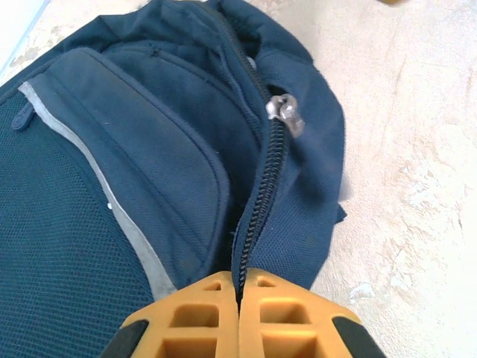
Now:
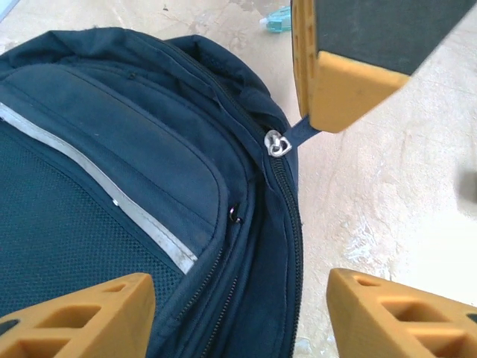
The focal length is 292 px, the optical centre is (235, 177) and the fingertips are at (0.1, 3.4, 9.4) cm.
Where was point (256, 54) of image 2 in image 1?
[295, 6]
